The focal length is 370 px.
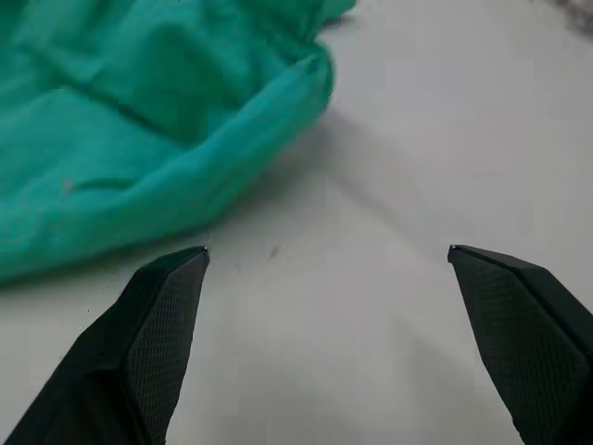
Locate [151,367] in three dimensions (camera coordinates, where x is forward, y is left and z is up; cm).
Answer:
(6.4, 2.5, -2.6)

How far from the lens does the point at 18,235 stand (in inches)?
5.68

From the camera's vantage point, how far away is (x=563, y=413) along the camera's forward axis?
0.197 feet

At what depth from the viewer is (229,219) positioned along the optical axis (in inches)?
7.29

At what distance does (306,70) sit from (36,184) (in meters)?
0.133

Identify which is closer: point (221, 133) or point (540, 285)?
point (540, 285)

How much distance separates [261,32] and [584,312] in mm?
180

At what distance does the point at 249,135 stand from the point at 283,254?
58mm

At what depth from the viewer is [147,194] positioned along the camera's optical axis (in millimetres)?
146

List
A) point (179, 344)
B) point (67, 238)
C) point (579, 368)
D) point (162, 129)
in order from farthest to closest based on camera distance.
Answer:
point (162, 129) → point (67, 238) → point (179, 344) → point (579, 368)

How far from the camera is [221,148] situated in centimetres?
15.1

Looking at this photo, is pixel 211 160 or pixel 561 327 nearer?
pixel 561 327

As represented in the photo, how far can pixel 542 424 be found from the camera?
6.5 centimetres

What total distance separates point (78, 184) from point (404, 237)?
0.160 metres

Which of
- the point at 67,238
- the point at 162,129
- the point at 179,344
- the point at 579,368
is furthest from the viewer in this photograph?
the point at 162,129

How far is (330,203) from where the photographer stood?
0.669ft

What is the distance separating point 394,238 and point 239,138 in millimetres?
96

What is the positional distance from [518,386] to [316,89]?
0.141m

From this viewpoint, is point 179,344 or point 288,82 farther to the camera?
point 288,82

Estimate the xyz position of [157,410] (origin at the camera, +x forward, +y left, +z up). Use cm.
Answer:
(6.6, 2.5, -3.4)

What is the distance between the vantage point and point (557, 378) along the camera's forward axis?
0.061 m

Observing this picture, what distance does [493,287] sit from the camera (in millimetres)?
81

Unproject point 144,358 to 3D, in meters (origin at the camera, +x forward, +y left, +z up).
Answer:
(0.062, 0.025, -0.023)
